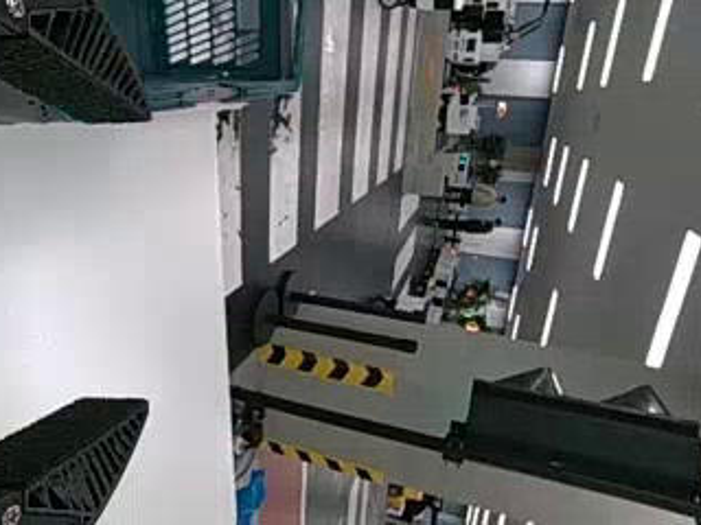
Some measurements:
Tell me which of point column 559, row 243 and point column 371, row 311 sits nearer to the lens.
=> point column 371, row 311
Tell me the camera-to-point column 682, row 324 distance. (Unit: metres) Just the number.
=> 3.66
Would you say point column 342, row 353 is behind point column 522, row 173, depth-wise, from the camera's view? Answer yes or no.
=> no
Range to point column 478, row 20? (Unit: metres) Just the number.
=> 8.23
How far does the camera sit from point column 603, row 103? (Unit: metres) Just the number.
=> 7.47
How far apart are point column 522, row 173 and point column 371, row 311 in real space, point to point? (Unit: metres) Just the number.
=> 12.82
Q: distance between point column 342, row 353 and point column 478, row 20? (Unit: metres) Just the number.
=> 7.54
